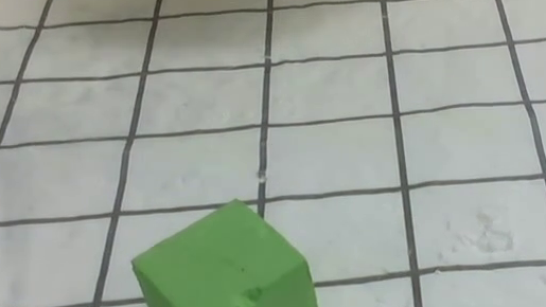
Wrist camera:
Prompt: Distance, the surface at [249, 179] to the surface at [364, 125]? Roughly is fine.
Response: I'd say 46mm.

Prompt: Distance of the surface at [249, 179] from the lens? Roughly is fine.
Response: Estimated at 328mm.

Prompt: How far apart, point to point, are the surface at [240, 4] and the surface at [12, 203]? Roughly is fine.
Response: ~134mm

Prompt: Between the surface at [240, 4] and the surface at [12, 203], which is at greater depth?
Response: The surface at [240, 4] is the farther one.

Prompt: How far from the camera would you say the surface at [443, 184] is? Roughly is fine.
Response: About 311mm from the camera.

